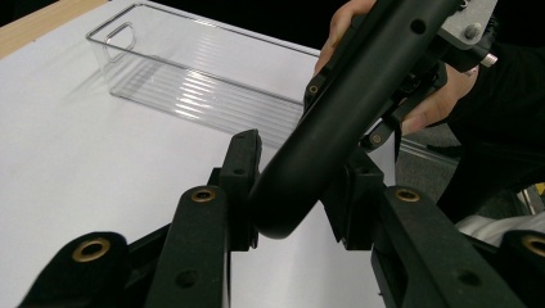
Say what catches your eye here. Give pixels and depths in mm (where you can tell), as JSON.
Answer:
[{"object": "tray", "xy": [193, 77]}, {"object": "bar", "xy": [359, 77], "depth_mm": 71}]

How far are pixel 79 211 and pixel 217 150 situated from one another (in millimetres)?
139

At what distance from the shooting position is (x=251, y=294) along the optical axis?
22.3 centimetres

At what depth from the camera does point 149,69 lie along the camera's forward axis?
0.362 meters

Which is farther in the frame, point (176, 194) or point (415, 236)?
point (176, 194)

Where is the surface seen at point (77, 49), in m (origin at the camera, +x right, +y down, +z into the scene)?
(-0.265, -0.143, 0.376)

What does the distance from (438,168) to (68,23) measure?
4.522ft

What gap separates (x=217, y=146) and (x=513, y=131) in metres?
0.310

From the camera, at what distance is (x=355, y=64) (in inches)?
2.81

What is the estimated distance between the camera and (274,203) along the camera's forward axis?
7.4 cm

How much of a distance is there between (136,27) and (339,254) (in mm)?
437

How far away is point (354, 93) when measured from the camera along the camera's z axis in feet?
0.232

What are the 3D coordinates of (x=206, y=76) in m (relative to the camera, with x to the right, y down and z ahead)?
(-0.063, -0.074, 0.265)

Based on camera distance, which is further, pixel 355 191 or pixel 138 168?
pixel 138 168

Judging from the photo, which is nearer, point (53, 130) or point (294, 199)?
point (294, 199)

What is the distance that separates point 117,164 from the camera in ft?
0.909

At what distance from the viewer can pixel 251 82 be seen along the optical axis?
1.294ft

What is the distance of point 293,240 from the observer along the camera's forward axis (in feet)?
0.846
